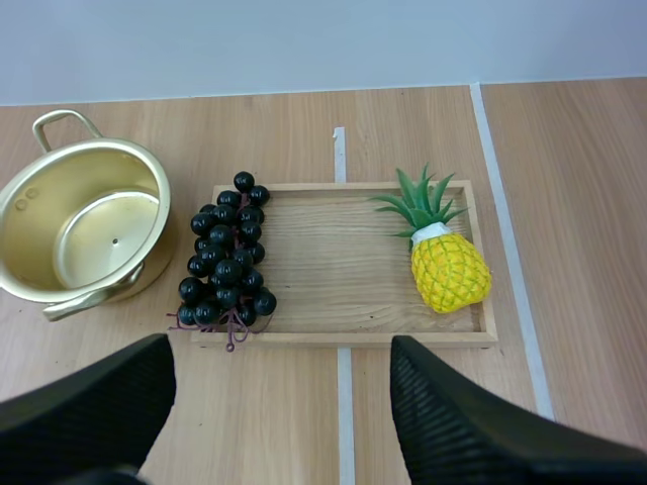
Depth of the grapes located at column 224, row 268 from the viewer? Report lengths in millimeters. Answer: 311
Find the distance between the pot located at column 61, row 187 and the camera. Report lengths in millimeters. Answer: 391
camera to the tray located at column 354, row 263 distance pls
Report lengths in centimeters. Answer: 37.7
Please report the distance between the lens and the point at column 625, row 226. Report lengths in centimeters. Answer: 38.3
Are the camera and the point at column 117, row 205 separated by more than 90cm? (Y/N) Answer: N
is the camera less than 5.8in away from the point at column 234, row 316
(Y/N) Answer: N
